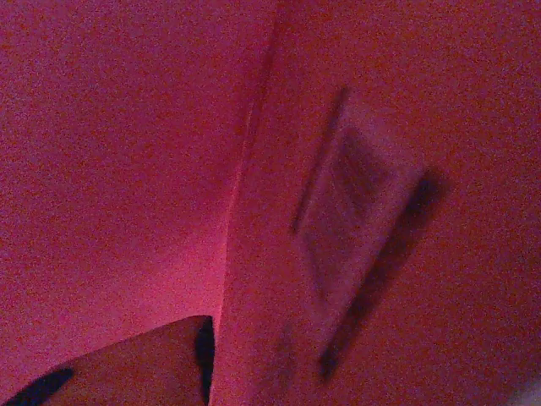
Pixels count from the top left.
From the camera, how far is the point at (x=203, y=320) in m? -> 0.084 m.
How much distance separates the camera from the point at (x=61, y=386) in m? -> 0.057 m.
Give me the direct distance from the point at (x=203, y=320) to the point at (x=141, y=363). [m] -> 0.021 m.
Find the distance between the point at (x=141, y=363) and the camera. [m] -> 0.065 m.
